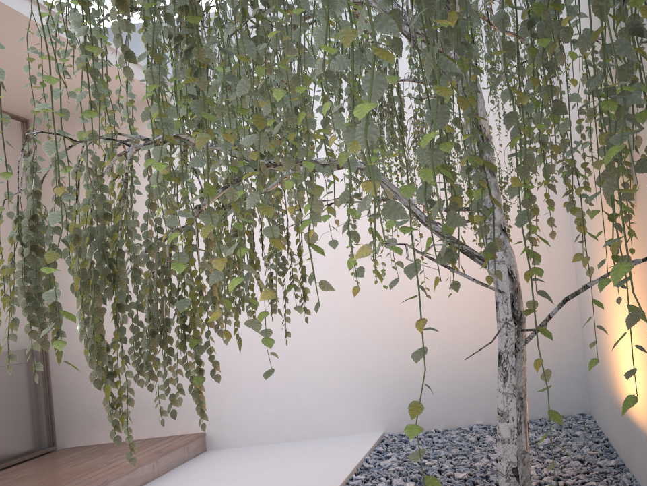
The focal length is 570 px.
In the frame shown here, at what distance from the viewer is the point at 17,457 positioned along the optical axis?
14.6ft

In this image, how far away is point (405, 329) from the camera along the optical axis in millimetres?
4037

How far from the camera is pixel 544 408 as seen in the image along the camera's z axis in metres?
3.69

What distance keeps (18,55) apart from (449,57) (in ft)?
12.5

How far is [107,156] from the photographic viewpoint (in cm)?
154

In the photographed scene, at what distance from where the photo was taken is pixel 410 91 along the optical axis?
13.7 feet

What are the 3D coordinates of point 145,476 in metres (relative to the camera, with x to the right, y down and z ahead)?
(-1.03, 1.42, 3.75)

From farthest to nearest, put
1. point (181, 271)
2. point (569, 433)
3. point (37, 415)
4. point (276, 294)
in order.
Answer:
point (37, 415)
point (569, 433)
point (181, 271)
point (276, 294)

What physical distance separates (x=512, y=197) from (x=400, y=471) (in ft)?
8.22

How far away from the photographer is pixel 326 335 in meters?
4.21

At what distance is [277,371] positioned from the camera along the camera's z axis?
430cm

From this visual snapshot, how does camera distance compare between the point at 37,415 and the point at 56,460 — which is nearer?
the point at 56,460

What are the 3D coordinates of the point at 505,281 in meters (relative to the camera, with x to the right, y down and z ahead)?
(0.51, 0.11, 1.56)

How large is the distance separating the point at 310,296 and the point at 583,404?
212 centimetres

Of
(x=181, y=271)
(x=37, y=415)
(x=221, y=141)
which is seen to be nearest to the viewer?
(x=181, y=271)

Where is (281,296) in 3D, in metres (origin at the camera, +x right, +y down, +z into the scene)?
(-0.29, 0.40, 4.34)

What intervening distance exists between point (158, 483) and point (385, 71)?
2790 mm

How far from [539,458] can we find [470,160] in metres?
2.45

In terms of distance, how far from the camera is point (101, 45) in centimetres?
143

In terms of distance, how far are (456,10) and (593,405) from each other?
340 cm

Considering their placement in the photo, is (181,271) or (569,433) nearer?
(181,271)

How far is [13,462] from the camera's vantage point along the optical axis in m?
4.41

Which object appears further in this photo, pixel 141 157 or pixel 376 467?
pixel 141 157
